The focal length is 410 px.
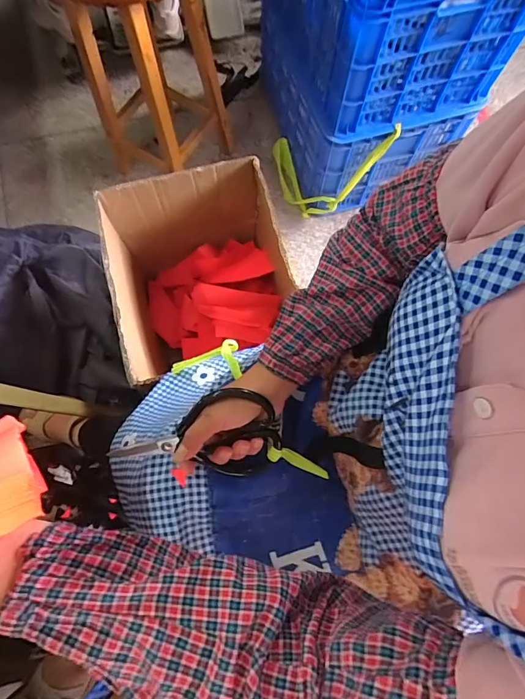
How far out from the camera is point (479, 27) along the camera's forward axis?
2.433ft

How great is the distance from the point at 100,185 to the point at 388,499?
1224mm

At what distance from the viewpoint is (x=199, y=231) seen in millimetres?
952

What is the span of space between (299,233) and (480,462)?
1062mm

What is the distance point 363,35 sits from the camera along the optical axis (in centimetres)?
68.7

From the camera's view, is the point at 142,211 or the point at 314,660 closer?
the point at 314,660

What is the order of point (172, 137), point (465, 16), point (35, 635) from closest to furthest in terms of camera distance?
point (35, 635), point (465, 16), point (172, 137)

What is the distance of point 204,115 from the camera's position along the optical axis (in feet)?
3.945

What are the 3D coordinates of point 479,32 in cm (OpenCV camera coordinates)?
(40.3, -59.0, 75.5)

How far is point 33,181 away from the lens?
123.8 centimetres

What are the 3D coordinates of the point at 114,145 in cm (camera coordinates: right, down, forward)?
(-40.7, -56.4, 112.0)

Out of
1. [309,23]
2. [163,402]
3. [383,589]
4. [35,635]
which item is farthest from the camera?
[309,23]

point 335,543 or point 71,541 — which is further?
point 335,543

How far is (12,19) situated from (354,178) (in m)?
1.309

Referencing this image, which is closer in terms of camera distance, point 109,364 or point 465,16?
point 465,16

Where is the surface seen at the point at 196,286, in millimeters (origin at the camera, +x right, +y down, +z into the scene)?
(-158, -150, 965)

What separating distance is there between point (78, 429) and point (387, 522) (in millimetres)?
586

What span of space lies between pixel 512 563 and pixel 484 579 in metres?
0.023

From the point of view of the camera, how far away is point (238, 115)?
4.097ft

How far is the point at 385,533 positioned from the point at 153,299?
860 mm

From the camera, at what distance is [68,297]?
1.066 metres

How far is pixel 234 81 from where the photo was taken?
130.2 cm

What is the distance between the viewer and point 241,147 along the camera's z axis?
4.152ft
